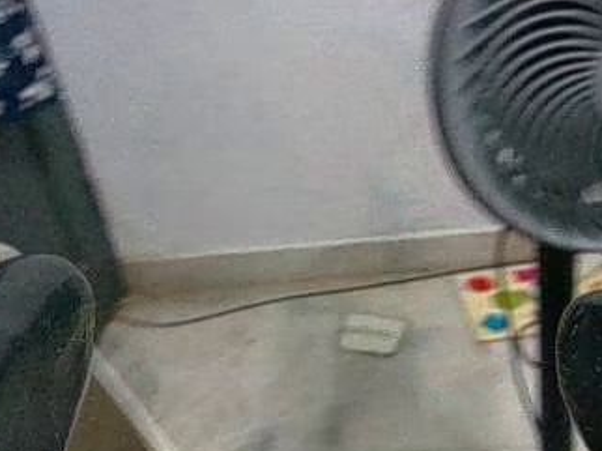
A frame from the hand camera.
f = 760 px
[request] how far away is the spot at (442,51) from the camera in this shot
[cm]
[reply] 51.1
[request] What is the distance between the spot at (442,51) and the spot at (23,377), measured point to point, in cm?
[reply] 47.1
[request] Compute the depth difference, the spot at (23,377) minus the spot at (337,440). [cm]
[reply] -106.0
